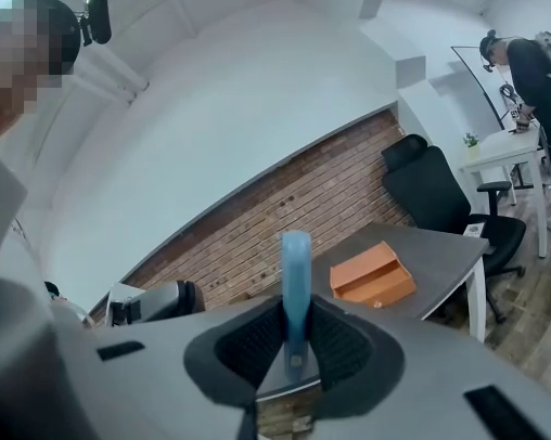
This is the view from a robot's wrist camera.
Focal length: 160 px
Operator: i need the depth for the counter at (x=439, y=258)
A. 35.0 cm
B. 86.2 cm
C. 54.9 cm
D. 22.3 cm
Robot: A
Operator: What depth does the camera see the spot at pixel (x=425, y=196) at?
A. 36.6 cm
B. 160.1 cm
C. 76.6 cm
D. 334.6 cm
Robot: C
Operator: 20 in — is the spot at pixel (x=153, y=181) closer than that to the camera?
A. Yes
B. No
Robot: B
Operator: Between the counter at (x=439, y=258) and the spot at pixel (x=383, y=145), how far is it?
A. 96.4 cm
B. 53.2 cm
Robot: A
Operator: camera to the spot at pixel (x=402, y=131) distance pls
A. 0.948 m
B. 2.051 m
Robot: A
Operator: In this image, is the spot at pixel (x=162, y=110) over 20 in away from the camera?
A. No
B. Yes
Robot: B
